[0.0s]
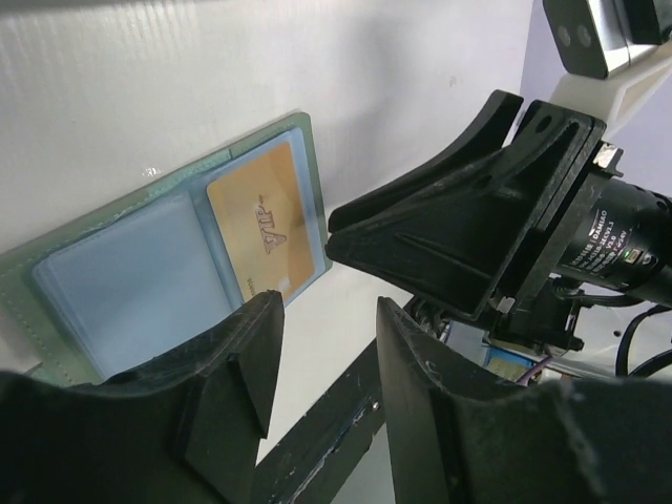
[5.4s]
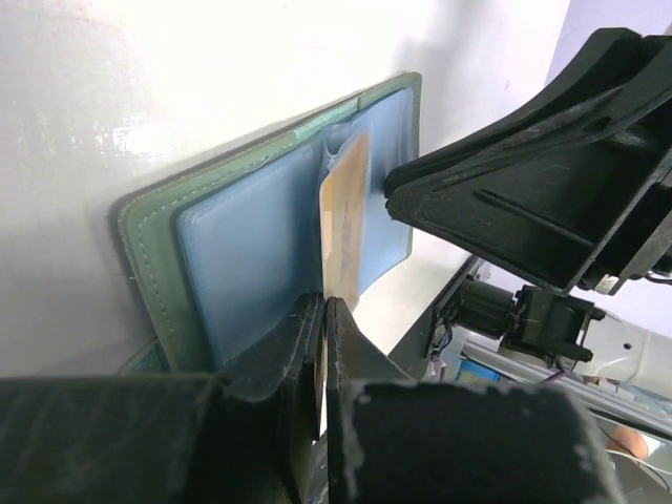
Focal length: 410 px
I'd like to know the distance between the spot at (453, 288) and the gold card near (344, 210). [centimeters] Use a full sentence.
The Euclidean distance from the spot at (453, 288) to the gold card near (344, 210) measures 34.1 centimeters.
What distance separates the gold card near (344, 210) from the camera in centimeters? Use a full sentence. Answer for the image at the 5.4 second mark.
The range from the camera to the gold card near (344, 210) is 15.4 centimeters.
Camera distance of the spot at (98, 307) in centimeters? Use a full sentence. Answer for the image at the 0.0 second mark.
The distance from the camera to the spot at (98, 307) is 15.5 centimeters.
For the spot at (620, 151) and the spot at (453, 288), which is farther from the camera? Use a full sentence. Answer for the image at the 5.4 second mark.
Between the spot at (620, 151) and the spot at (453, 288), the more distant from the lens is the spot at (453, 288).
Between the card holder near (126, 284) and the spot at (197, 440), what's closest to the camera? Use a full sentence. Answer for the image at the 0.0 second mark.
When the card holder near (126, 284) and the spot at (197, 440) are compared by distance to the camera, the closer is the spot at (197, 440).
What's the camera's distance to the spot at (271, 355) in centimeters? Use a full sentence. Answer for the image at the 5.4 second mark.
The distance between the lens and the spot at (271, 355) is 8.8 centimeters.
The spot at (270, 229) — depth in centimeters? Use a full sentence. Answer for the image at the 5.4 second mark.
The z-distance from the camera to the spot at (270, 229) is 12.7 centimeters.
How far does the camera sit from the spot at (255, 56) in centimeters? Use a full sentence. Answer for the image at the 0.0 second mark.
The spot at (255, 56) sits 19.1 centimeters from the camera.
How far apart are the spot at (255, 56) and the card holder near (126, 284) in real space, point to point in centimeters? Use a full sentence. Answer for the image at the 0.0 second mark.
The real-world distance between the spot at (255, 56) and the card holder near (126, 284) is approximately 11.5 centimeters.
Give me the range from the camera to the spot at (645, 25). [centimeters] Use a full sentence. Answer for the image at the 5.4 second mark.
In camera coordinates, the spot at (645, 25) has a depth of 56.0 centimeters.
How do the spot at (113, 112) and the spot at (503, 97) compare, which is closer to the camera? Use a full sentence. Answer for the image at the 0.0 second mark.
Of the spot at (113, 112) and the spot at (503, 97), the one in front from the camera's view is the spot at (113, 112).
